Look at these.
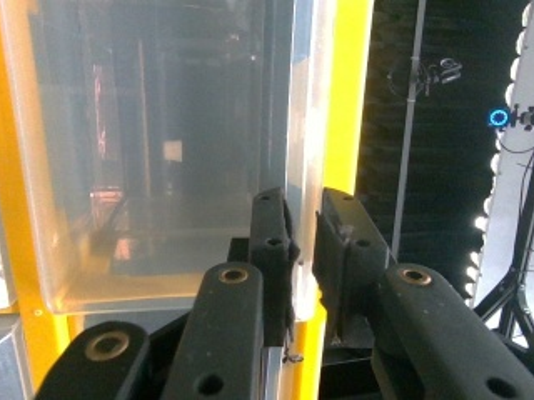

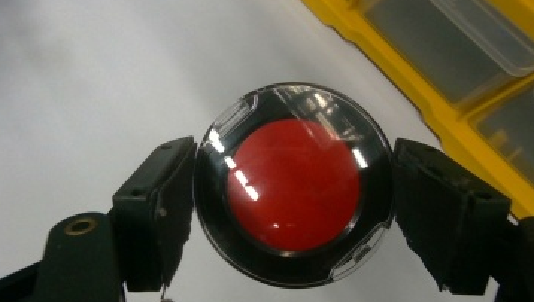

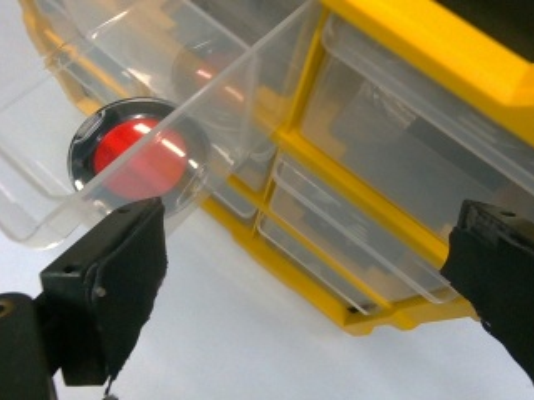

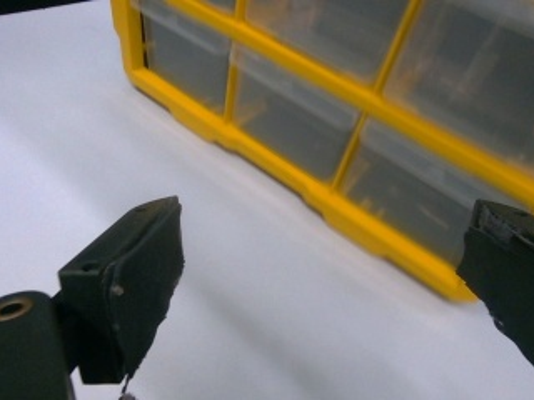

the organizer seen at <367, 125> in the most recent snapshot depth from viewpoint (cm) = 25
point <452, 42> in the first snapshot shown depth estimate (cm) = 220
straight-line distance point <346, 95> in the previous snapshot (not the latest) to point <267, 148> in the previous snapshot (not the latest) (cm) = 6
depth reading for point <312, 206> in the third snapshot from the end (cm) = 9
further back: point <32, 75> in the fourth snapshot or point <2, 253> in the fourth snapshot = point <32, 75> in the fourth snapshot
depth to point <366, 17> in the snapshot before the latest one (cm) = 10
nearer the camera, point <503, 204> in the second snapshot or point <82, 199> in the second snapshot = point <503, 204> in the second snapshot
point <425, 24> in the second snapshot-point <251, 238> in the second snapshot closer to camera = point <251, 238> in the second snapshot
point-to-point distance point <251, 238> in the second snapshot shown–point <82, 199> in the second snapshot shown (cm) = 20
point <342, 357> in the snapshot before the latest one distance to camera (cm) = 35
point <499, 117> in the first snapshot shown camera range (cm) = 144
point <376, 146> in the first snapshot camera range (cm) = 225
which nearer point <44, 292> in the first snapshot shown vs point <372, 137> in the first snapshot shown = point <44, 292> in the first snapshot shown
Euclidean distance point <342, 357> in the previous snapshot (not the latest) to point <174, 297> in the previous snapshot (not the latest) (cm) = 18
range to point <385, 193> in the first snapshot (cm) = 235
